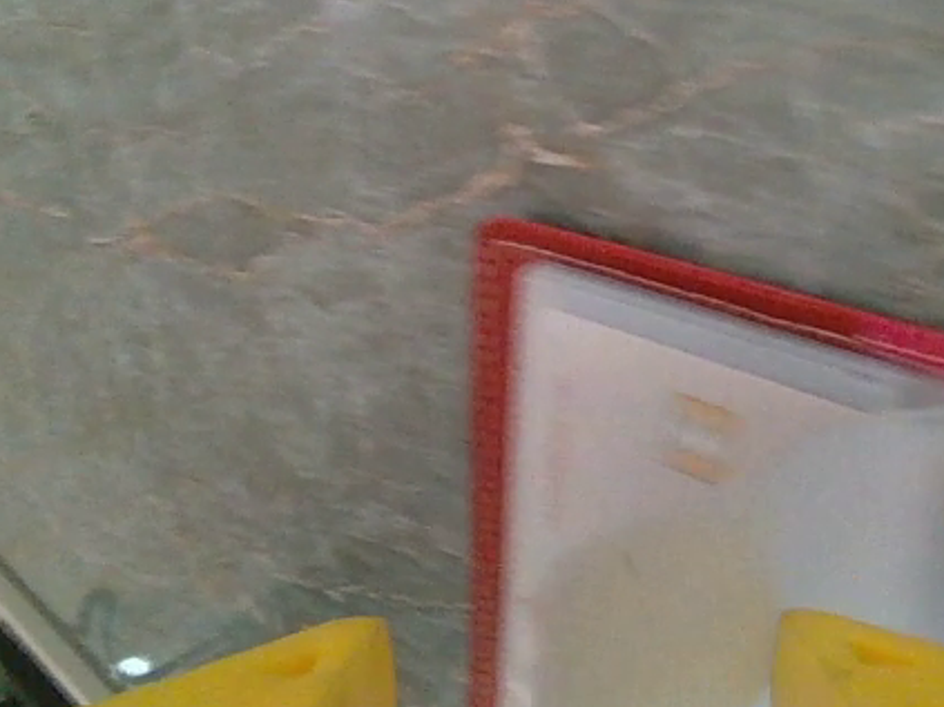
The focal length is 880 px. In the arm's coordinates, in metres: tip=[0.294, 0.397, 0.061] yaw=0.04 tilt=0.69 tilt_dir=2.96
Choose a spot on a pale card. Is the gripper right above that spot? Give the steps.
Pale card: pixel (657, 534)
Where the gripper would land: (736, 519)
Gap right in the image ≈ -0.011 m
Gap up in the image ≈ -0.007 m
Image right, in the arm's axes = (cos(yaw), sin(yaw)) = (cos(0.04), sin(0.04)) = (0.999, 0.040)
Image up, in the arm's axes = (-sin(yaw), cos(yaw)) = (-0.040, 0.999)
Move = gap right · image right + gap up · image up = -0.011 · (0.999, 0.040) + (-0.007) · (-0.040, 0.999) = (-0.011, -0.007) m
New position = tip + move = (0.294, 0.397) + (-0.011, -0.007) = (0.283, 0.390) m
Distance to move = √((-0.011)² + (-0.007)²) = 0.013 m
Lined up (within 0.02 m)? 0.013 < 0.02, so yes
